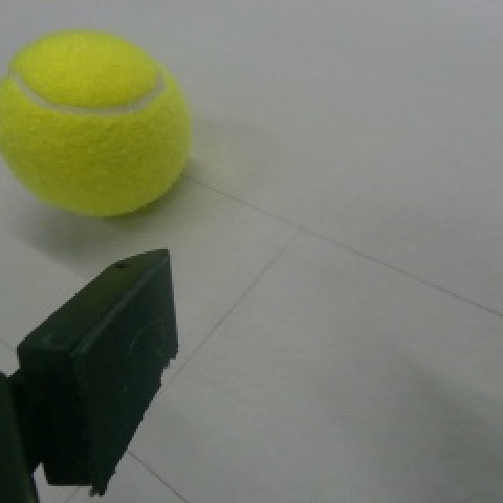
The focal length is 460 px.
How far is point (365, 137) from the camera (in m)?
0.204
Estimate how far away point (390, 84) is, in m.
0.228
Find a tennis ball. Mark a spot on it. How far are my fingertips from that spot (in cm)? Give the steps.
Where the fingertips would meet: at (351, 277), depth ~ 11.2 cm
Tennis ball: at (89, 107), depth ~ 14.4 cm
Ahead = object depth - fingertip depth = 14.4 - 11.2 = 3.2 cm
Right of the fingertips ~ -8.1 cm
Down from the fingertips ~ -5.2 cm
Distance = sqrt(ahead**2 + right**2 + down**2) = sqrt(3.2**2 + (-8.1)**2 + (-5.2)**2) = 10.1 cm
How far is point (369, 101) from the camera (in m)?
0.220
